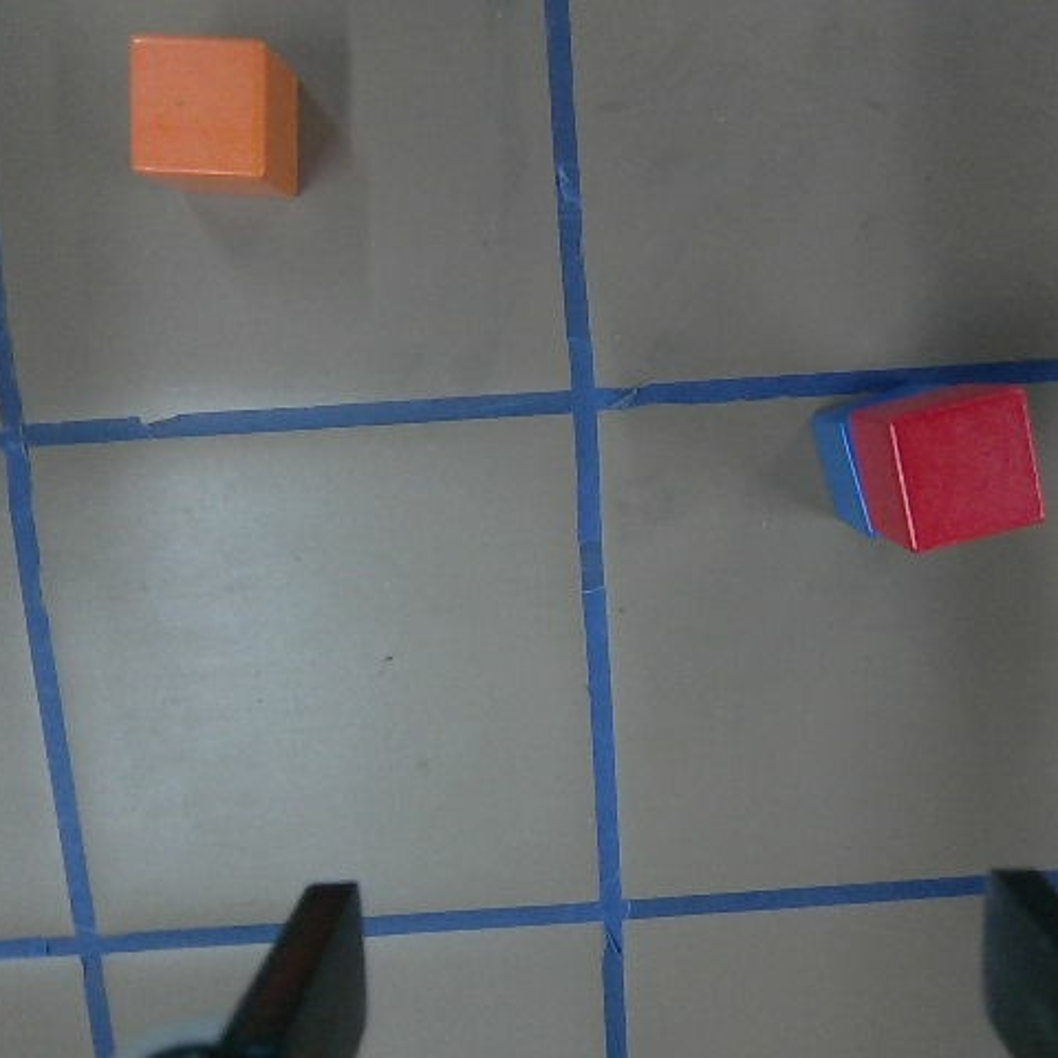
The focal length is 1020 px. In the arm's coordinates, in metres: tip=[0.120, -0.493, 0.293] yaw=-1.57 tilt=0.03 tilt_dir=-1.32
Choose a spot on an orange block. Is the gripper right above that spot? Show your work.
Orange block: pixel (212, 98)
Going straight down, the gripper lands at: (604, 599)
Offset right in the picture ≈ -0.139 m
Offset up in the picture ≈ 0.197 m
Picture right, in the arm's axes = (cos(yaw), sin(yaw)) = (cos(-1.57), sin(-1.57)) = (0.001, -1.000)
Picture up, in the arm's axes = (-sin(yaw), cos(yaw)) = (1.000, 0.001)
Move = offset right × picture right + offset up × picture up = -0.139 × (0.001, -1.000) + 0.197 × (1.000, 0.001) = (0.197, 0.139) m
Goal = tip + move = (0.120, -0.493) + (0.197, 0.139) = (0.317, -0.354) m
Distance to move = √(0.197² + 0.139²) = 0.241 m
Lined up (within 0.02 m)? 0.241 ≥ 0.02, so no
